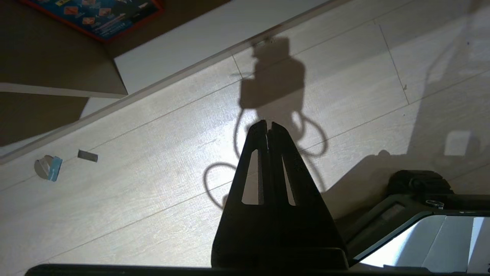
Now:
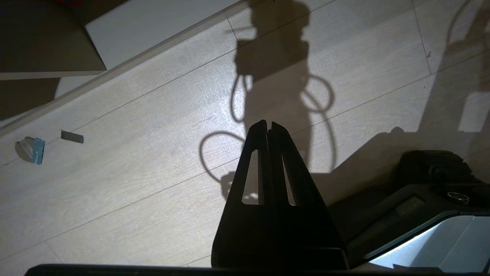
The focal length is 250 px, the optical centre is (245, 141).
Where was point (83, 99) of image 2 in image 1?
[102, 122]
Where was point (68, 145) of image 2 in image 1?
[83, 164]
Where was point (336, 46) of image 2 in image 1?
[325, 79]
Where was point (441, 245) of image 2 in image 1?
[421, 245]
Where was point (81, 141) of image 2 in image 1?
[95, 160]
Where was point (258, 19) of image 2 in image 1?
[257, 56]
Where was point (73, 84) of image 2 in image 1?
[97, 107]
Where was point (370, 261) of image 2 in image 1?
[361, 261]
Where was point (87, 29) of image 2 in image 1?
[116, 61]
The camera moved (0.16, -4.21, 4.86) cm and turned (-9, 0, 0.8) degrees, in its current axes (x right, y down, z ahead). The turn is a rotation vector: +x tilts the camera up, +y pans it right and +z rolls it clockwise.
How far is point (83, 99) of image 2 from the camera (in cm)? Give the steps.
In image 1: (102, 122)
Lens distortion: small
Without the rotation = (102, 122) rotated by (9, 0, -0.8) degrees = (98, 84)
Disparity in x = 98 - 83 = 15 px
Pixels from centre = 98 - 245 = -147 px
Depth = (focal length * move right - pixels from centre * move ahead) / disparity = (250 * 0.16 - (-147) * 4.86) / 15 = (40 - (-714.42)) / 15 = 754.42 / 15 = 50.3 cm
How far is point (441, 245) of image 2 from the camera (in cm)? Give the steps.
In image 1: (421, 245)
Lens distortion: small
Without the rotation = (421, 245) rotated by (9, 0, -0.8) degrees = (413, 199)
Disparity in y = 199 - 245 = -46 px
Pixels from centre = 199 - 141 = 58 px
Depth = (focal length * move down - pixels from centre * move ahead) / disparity = (250 * (-4.21) - 58 * 4.86) / (-46) = (-1052.5 - 281.88) / (-46) = -1334.38 / (-46) = 29.0 cm
